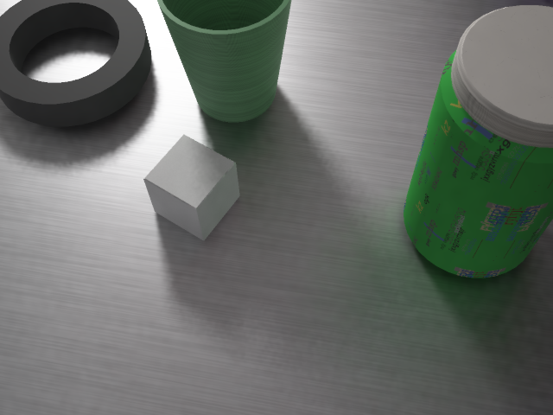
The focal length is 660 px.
Compared with the block located at <193, 187>, is the jar located at <511, 136> farther from the camera? (yes/no)
No.
What is the distance between the jar located at <511, 136> and the spot at <523, 250>, measured point to point? I need it in metres. Round it. Just the number.
0.11
Tell me if the spot at <523, 250> is beyond 0.3 m from the camera. (yes/no)
Yes.
So how far away from us is the spot at <331, 261> in this picture? I need it in metres. Round it. Just the number.
0.40
What depth would a depth sensor at the camera report for the spot at <283, 352>? I need it in metres. Round it. Just the number.
0.37
Tell me how far into the scene the spot at <95, 284> sits, measured from the camera. I need it in metres. Round it. Just the number.
0.39
Please tell me the depth of the spot at <416, 213> as seen from the camera. I need it in metres. Round it. Just the number.
0.37
How far from the camera would you say the spot at <444, 290> is? I need it in metres. Round it. Just the number.
0.39
